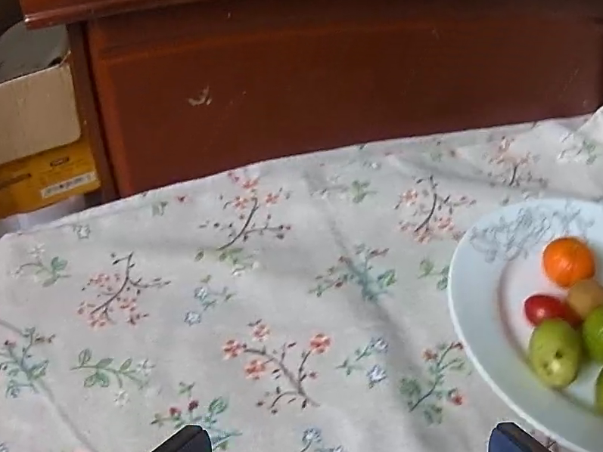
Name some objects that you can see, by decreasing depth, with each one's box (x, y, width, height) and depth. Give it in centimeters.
- orange fruit: [542, 237, 53, 51]; 30.7 cm
- red tomato: [524, 294, 56, 32]; 28.8 cm
- green fruit: [527, 319, 56, 70]; 26.0 cm

